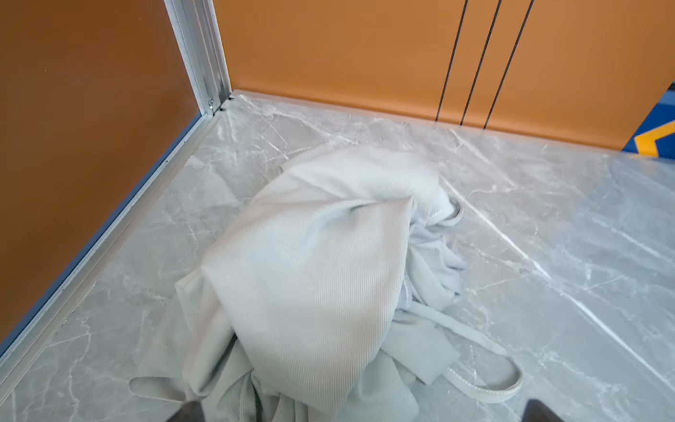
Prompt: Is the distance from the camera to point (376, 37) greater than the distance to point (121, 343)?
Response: Yep.

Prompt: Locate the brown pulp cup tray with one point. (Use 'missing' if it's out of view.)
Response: missing

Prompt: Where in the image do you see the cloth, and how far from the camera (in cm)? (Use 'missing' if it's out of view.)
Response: (314, 291), 17.5 centimetres

